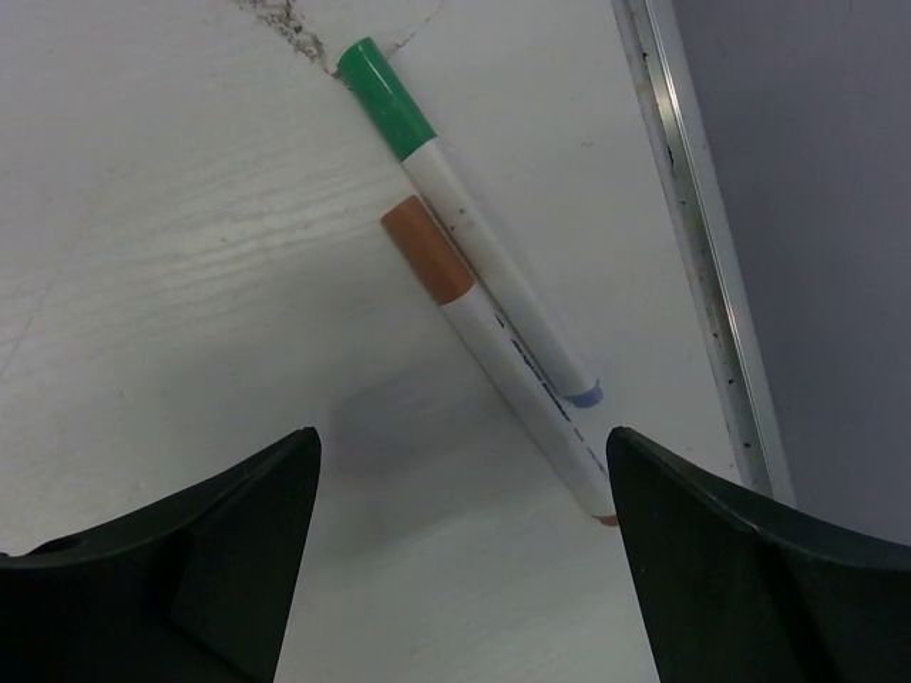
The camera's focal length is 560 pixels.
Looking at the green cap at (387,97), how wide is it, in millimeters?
12 millimeters.
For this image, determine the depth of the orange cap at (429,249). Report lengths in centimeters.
15.9 centimeters.
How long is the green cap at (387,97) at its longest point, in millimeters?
31 millimeters.
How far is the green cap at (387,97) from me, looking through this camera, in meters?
0.151 meters.
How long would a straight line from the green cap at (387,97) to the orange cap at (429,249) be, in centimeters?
4.2 centimeters.
